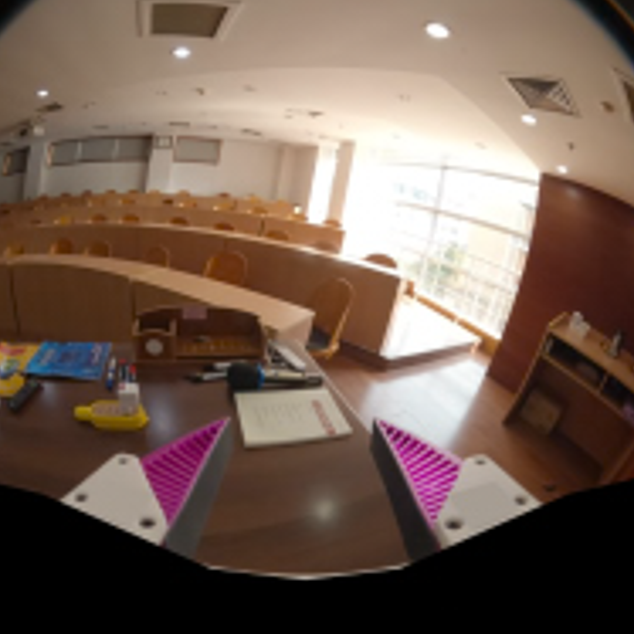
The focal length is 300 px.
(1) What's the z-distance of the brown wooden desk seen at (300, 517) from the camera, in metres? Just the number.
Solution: 0.44
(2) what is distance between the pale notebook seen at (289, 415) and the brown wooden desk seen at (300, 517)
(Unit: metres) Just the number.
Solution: 0.28
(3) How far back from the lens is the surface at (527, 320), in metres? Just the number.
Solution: 2.64
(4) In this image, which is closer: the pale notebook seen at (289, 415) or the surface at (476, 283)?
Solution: pale notebook seen at (289, 415)
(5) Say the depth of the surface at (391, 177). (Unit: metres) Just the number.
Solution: 5.30
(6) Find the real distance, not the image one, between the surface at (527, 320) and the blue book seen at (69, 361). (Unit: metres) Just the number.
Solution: 3.64
